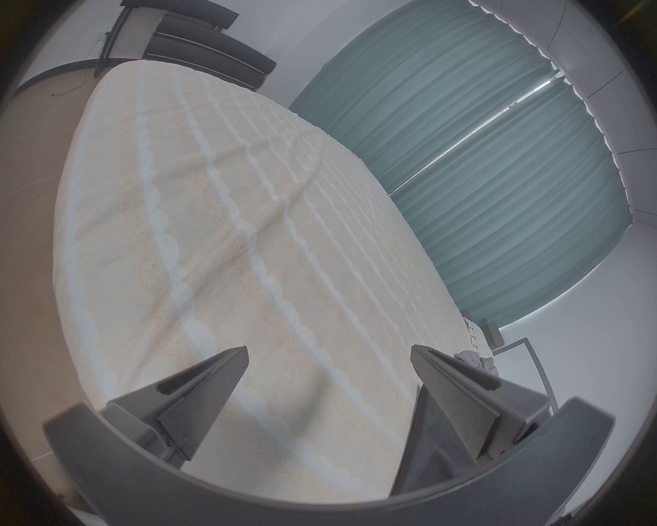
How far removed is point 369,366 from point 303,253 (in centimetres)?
16.5

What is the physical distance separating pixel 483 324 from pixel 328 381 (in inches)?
79.61

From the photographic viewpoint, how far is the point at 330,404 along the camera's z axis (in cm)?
13.6

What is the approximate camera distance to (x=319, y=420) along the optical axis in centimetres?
12.1

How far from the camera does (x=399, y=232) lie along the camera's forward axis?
2.426 feet

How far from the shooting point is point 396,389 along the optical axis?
8.27 inches

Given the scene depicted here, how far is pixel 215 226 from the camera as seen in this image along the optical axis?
0.14m

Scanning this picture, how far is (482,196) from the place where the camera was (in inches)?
43.96

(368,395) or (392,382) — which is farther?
(392,382)

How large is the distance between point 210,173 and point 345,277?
0.721 ft

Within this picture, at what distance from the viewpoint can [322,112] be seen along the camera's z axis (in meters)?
1.53

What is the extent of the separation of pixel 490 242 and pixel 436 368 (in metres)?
1.76

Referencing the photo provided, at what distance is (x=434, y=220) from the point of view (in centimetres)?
138.6

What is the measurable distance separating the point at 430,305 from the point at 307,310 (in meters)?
0.53

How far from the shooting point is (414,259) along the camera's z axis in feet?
2.30

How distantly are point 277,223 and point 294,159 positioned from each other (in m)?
0.21

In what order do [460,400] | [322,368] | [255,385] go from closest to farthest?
1. [460,400]
2. [255,385]
3. [322,368]

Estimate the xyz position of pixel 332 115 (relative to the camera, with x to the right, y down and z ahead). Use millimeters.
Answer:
(48, -1519, 1502)

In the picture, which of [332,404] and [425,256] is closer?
[332,404]

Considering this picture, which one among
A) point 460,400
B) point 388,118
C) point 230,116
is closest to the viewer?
point 460,400

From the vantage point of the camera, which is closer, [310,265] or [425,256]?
[310,265]

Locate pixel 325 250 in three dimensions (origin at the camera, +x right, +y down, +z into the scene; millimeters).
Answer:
(-3, -19, 256)

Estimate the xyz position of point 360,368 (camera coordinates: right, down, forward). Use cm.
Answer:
(3.9, 12.3, 18.7)
